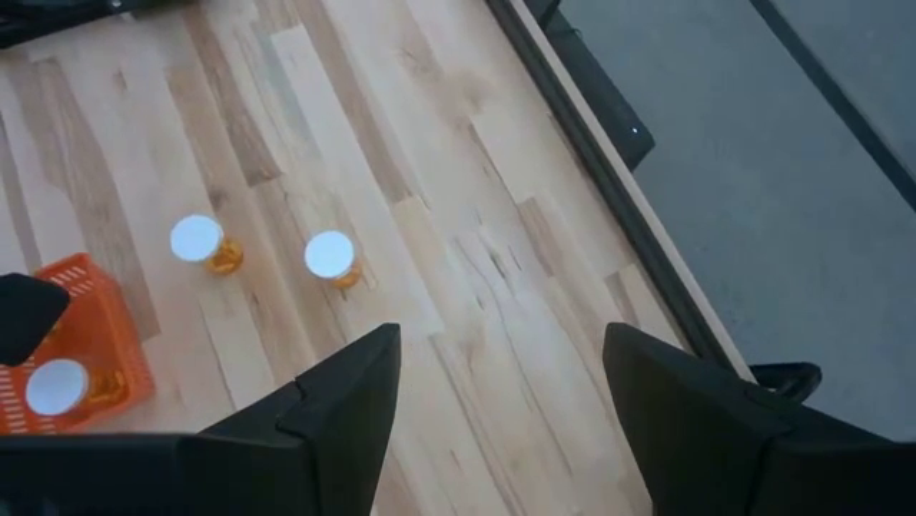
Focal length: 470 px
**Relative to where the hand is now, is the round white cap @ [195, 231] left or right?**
Easy: left.

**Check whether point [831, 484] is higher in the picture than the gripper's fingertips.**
No.

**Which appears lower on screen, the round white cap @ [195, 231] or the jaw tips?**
In the image, the jaw tips appear lower than the round white cap @ [195, 231].

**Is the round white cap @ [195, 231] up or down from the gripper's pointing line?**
Go down.

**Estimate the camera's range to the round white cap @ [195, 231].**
Around 0.429 meters.

